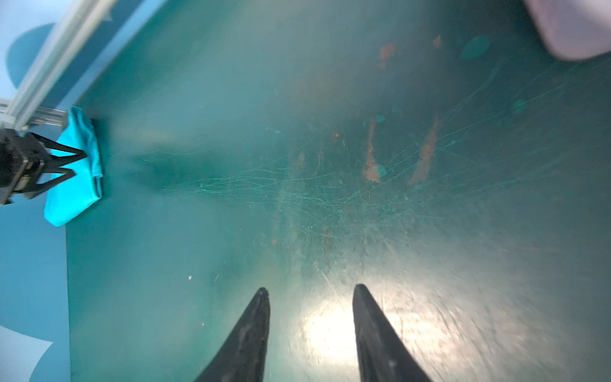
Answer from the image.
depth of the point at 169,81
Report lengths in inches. 14.3 in
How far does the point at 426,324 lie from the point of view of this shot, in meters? 0.178 m
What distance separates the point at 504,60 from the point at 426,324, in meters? 0.204 m
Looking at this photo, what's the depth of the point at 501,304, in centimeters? 15.7 cm
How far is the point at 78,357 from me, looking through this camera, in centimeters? 48.5 cm
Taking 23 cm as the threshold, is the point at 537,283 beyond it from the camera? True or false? false
